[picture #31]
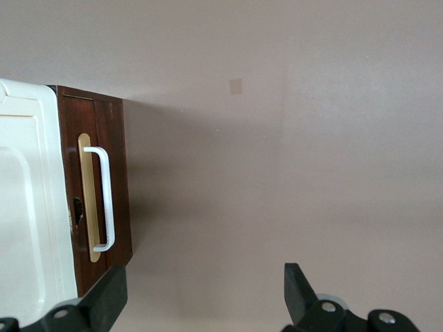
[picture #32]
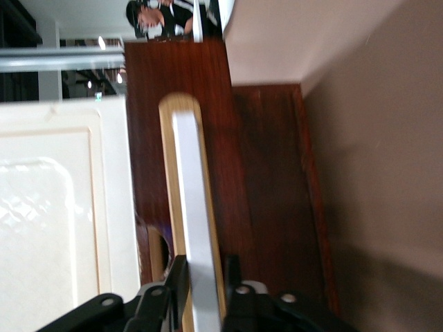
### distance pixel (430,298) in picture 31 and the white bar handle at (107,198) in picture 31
It's about 719 mm.

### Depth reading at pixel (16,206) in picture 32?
I'd estimate 273 mm.

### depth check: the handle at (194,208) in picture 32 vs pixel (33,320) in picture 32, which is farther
That's pixel (33,320) in picture 32.

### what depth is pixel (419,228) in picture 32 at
174 mm or so.

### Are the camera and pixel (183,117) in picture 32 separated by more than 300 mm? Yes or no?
No.

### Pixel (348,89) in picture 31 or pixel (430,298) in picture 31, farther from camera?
Looks like pixel (430,298) in picture 31.

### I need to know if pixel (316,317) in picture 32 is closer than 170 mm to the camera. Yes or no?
Yes.

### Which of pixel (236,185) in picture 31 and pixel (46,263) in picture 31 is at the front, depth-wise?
Pixel (46,263) in picture 31 is closer to the camera.

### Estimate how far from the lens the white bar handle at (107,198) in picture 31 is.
I'd say 421 mm.

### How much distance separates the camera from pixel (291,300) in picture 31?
That's 134 mm.

